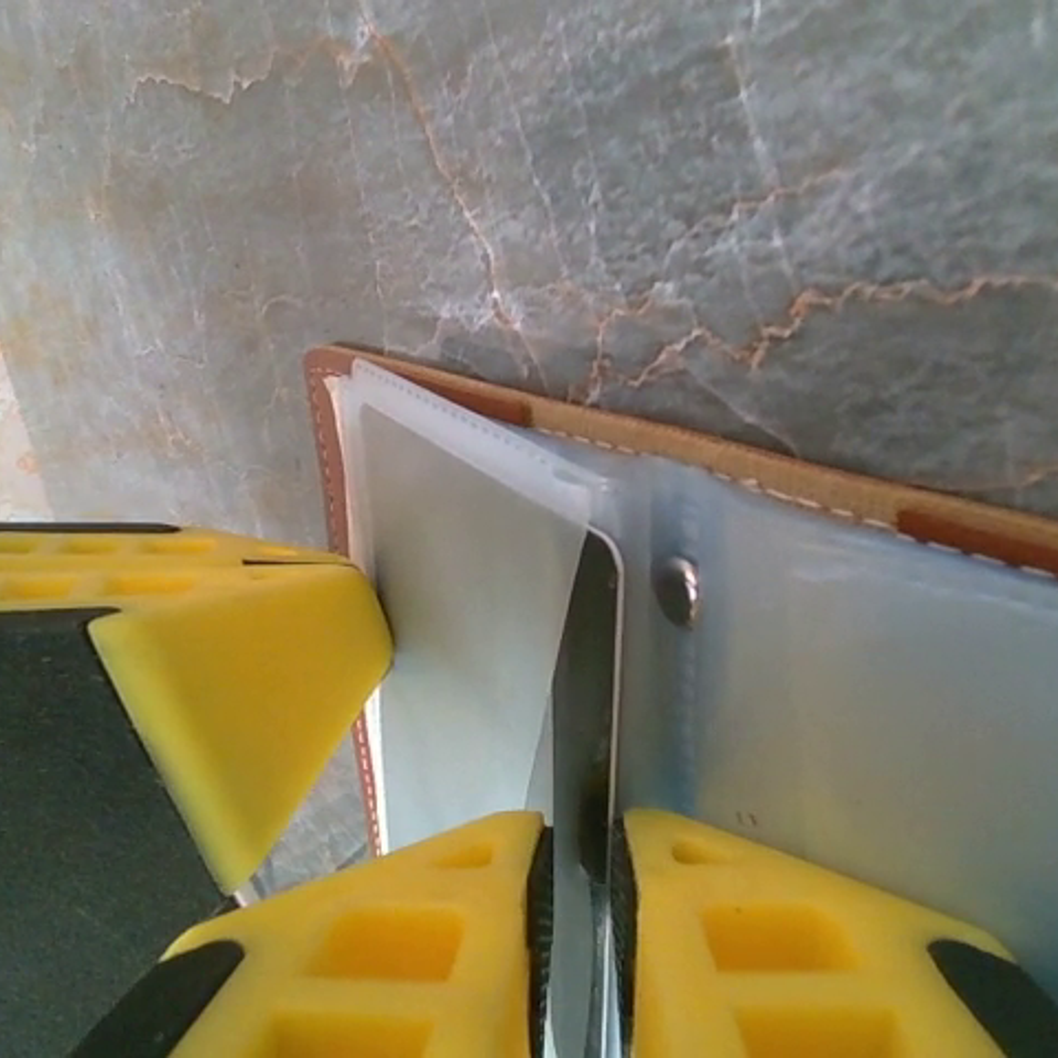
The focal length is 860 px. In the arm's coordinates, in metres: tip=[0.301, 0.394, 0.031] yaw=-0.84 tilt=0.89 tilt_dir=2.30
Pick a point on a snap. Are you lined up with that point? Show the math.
Snap: pixel (679, 587)
Spot straight below the gripper: (589, 841)
Offset right in the picture ≈ 0.005 m
Offset up in the picture ≈ 0.032 m
Picture right, in the arm's axes = (cos(yaw), sin(yaw)) = (cos(-0.84), sin(-0.84)) = (0.667, -0.745)
Picture up, in the arm's axes = (-sin(yaw), cos(yaw)) = (0.745, 0.667)
Move = offset right × picture right + offset up × picture up = 0.005 × (0.667, -0.745) + 0.032 × (0.745, 0.667) = (0.027, 0.018) m
Target = tip + move = (0.301, 0.394) + (0.027, 0.018) = (0.328, 0.412) m
Length of the move = √(0.027² + 0.018²) = 0.032 m
Lined up (within 0.02 m)? 0.032 ≥ 0.02, so no
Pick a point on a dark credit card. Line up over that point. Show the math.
Dark credit card: pixel (583, 662)
Spot straight below the gripper: (589, 841)
Offset right in the picture ≈ -0.005 m
Offset up in the picture ≈ 0.020 m
Picture right, in the arm's axes = (cos(yaw), sin(yaw)) = (cos(-0.84), sin(-0.84)) = (0.667, -0.745)
Picture up, in the arm's axes = (-sin(yaw), cos(yaw)) = (0.745, 0.667)
Move = offset right × picture right + offset up × picture up = -0.005 × (0.667, -0.745) + 0.020 × (0.745, 0.667) = (0.012, 0.017) m
Target = tip + move = (0.301, 0.394) + (0.012, 0.017) = (0.313, 0.411) m
Length of the move = √(0.012² + 0.017²) = 0.021 m
Lined up before the move (within 0.02 m)? 0.021 ≥ 0.02, so no
